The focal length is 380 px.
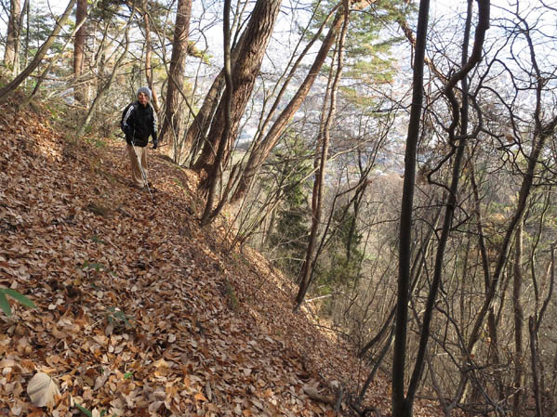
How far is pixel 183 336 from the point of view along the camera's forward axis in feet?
15.4

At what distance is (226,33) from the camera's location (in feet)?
19.4

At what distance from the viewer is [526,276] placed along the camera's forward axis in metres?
14.8

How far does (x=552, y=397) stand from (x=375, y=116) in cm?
715

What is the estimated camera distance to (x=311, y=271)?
975cm

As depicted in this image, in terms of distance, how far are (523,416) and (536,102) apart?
20.7ft

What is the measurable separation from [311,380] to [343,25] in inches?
287

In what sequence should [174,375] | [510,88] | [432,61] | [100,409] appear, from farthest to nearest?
[510,88]
[432,61]
[174,375]
[100,409]

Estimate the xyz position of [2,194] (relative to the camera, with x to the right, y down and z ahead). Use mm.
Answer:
(-3755, -190, 5134)

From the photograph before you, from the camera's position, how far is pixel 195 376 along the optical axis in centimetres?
407

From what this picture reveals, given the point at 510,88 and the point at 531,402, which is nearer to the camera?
the point at 510,88

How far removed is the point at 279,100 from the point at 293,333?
509 cm

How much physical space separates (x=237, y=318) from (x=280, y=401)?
1.90 meters

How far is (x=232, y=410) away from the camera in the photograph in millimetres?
3954

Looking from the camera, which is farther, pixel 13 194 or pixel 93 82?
pixel 93 82

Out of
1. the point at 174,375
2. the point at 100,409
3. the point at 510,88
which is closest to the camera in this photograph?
the point at 100,409

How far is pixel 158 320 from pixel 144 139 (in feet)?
13.7

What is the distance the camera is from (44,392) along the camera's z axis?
9.57 ft

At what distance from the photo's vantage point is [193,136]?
11.4 meters

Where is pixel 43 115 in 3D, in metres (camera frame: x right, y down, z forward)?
(-4.84, -1.91, 7.76)

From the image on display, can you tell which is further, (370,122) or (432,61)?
(370,122)

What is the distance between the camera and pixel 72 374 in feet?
10.8

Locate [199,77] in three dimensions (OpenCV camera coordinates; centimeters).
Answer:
(-258, -428, 1230)
